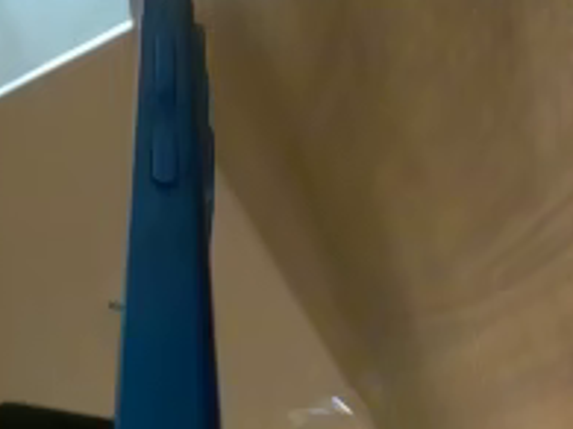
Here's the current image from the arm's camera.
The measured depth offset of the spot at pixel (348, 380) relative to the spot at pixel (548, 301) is 40.9cm.
